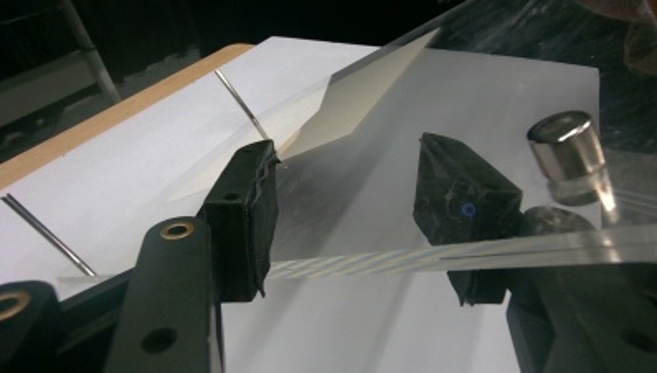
> what is distance of the point at (x=482, y=289) to the camera
(in m) Number only.
0.08
> Who is nearer to the camera, the point at (x=15, y=256) or the point at (x=4, y=114)?
point at (x=15, y=256)
> Tell me: the point at (x=132, y=32) or the point at (x=118, y=297), which is nearer the camera?
point at (x=118, y=297)
